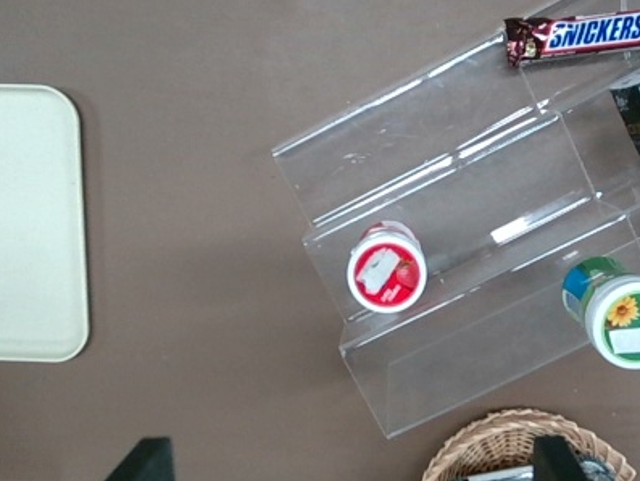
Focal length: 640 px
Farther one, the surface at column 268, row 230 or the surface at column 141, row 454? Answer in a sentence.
Of the surface at column 268, row 230 and the surface at column 141, row 454, the one farther from the camera is the surface at column 268, row 230.
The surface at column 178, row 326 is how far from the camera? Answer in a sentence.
The distance from the camera to the surface at column 178, row 326 comes out to 62.5 cm.
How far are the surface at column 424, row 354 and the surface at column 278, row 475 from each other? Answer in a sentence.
The real-world distance between the surface at column 424, row 354 and the surface at column 278, row 475 is approximately 19.2 cm.
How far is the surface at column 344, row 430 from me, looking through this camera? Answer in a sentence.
The scene depth at the surface at column 344, row 430 is 62.3 cm.
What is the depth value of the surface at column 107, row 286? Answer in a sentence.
The distance from the camera to the surface at column 107, row 286 comes out to 62.7 cm.
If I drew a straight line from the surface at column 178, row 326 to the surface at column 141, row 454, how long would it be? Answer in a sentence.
The distance separating the surface at column 178, row 326 and the surface at column 141, row 454 is roughly 50.1 cm.
